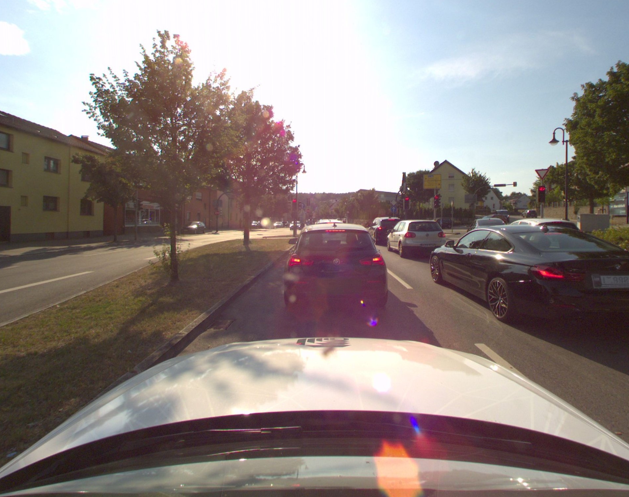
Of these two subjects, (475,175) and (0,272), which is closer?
(0,272)

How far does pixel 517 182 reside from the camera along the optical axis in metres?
48.7

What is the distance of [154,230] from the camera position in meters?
37.2

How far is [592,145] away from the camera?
12.5m

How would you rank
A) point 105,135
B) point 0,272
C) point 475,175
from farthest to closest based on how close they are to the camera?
1. point 475,175
2. point 0,272
3. point 105,135

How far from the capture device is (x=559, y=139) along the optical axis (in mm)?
18468

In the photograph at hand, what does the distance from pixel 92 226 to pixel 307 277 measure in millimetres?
28914

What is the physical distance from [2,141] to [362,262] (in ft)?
83.7

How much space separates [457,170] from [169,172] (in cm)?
7020

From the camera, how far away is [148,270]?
363 inches

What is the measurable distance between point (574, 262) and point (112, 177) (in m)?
24.1

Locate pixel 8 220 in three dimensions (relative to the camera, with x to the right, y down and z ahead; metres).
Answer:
(-18.94, -1.74, 19.96)

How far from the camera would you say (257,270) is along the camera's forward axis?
8.97 m

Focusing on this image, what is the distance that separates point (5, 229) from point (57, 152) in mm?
6402

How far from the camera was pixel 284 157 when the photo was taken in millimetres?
16331

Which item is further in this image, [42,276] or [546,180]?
[546,180]

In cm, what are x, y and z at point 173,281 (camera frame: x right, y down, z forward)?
(-309, 69, 715)

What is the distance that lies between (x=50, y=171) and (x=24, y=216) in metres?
3.98

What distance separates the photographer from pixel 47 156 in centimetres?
2201

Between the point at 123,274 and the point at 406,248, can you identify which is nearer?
the point at 123,274

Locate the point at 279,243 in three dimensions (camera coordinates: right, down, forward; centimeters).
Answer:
(-220, -36, 2011)

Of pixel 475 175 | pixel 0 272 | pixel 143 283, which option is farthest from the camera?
pixel 475 175

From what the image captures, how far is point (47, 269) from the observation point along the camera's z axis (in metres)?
10.4
